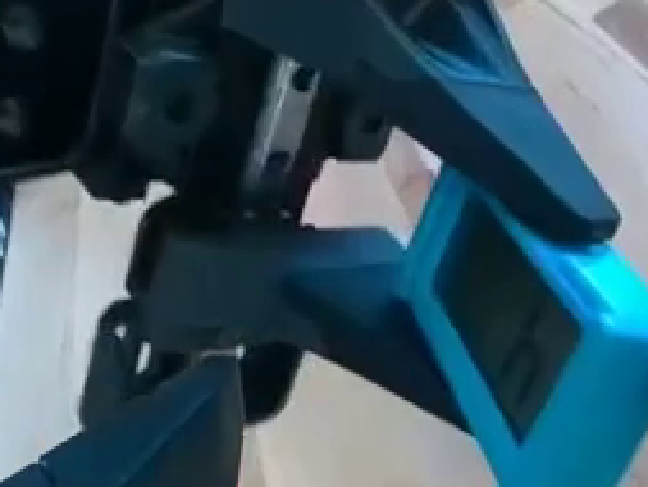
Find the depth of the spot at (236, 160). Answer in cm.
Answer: 18.1 cm
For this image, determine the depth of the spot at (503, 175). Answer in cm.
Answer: 13.0 cm
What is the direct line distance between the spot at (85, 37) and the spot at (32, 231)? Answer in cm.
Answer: 34.1 cm
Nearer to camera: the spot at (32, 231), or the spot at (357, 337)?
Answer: The spot at (357, 337)
